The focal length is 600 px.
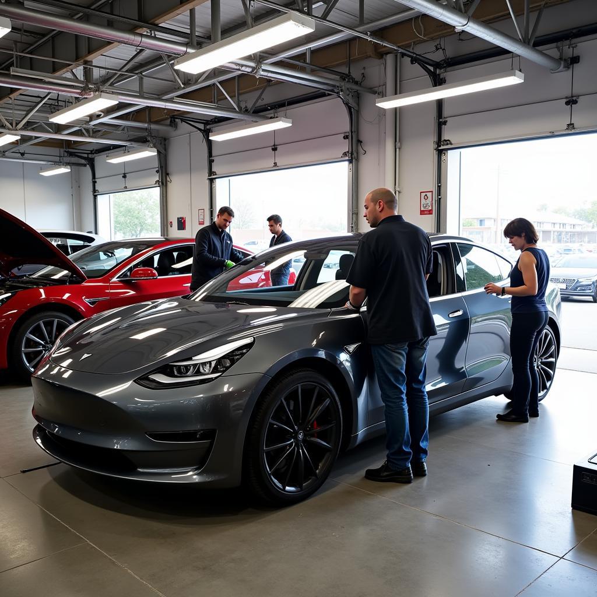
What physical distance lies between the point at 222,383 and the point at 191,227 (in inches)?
426

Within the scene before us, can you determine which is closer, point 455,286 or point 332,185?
point 455,286

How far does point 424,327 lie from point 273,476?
1.13 meters

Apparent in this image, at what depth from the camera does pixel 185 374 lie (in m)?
2.70

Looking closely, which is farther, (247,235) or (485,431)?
(247,235)

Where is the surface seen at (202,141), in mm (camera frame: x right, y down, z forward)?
(-2043, -3347, 12680)

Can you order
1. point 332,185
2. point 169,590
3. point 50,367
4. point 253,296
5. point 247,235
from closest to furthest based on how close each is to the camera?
point 169,590 → point 50,367 → point 253,296 → point 332,185 → point 247,235

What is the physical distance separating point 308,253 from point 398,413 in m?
1.27

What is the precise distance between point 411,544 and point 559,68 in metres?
6.36

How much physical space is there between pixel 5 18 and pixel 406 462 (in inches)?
206

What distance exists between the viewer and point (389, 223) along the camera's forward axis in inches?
128

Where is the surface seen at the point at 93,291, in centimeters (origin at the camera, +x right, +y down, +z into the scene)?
(-202, -7, 587)

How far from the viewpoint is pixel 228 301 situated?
3709 millimetres

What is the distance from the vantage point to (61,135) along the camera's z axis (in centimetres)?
1273

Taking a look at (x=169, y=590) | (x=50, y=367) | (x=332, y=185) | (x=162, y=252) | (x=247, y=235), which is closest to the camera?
(x=169, y=590)

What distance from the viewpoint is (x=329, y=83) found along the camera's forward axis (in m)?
8.80

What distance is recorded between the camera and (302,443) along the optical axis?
9.70ft

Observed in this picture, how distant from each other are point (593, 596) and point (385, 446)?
5.66 ft

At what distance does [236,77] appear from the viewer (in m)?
10.5

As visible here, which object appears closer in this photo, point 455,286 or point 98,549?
point 98,549

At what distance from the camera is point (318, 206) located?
11.0 meters

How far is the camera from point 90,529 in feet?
8.94

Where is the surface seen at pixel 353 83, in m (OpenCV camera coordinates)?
(0.83, -3.27, 9.05)
